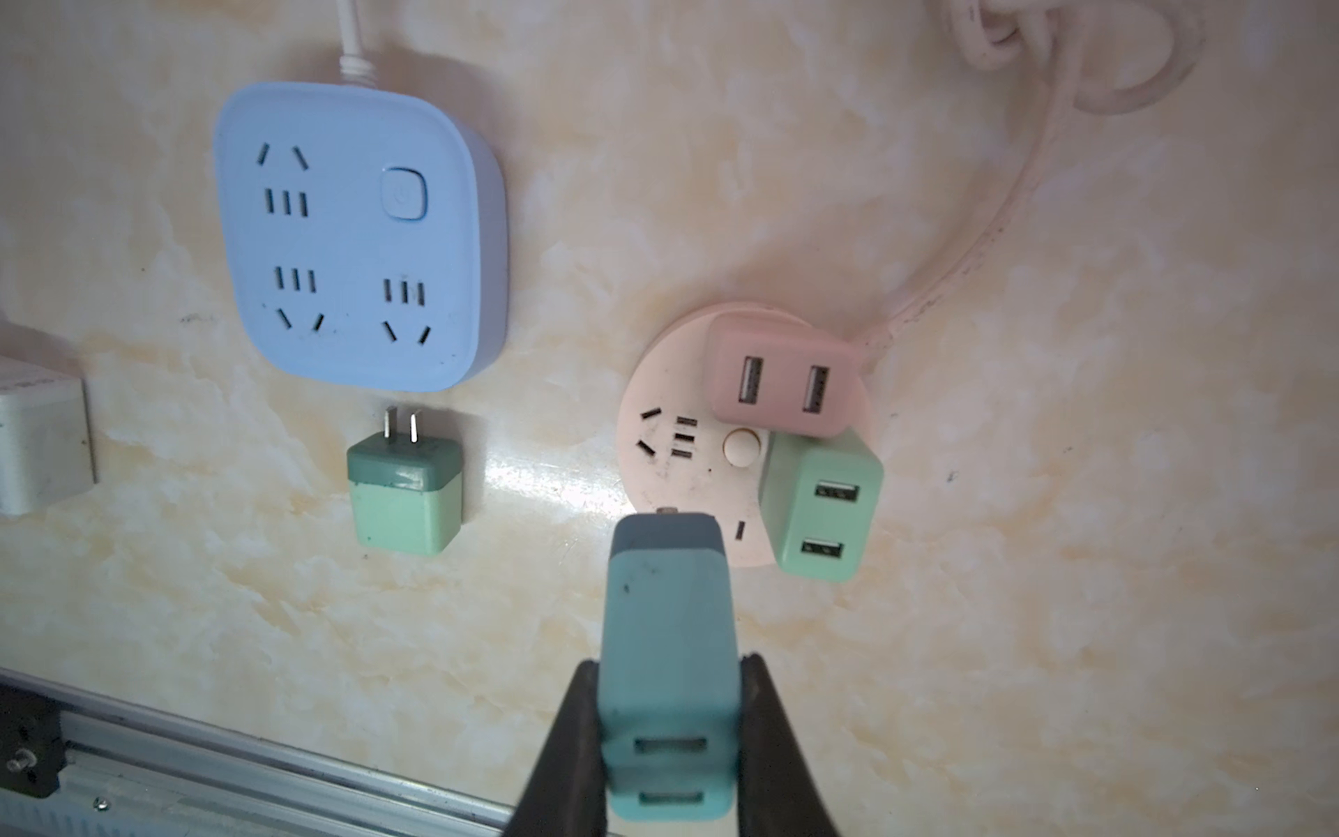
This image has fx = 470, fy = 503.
Which side of the light green plug at x=406, y=478 is the midpoint between the light green plug at x=406, y=478 and the pink plug at x=783, y=373, right or left?
1: left
2: right

2

To touch the pink plug at x=783, y=373, would the camera have to travel farther than the light green plug at x=406, y=478 is from it?
1: yes
2: no

2

If the image were wrongly displayed as its mirror image, which way would one look from the pink plug at x=783, y=373 to find the light green plug at x=406, y=478, right or left?
1: left
2: right

2

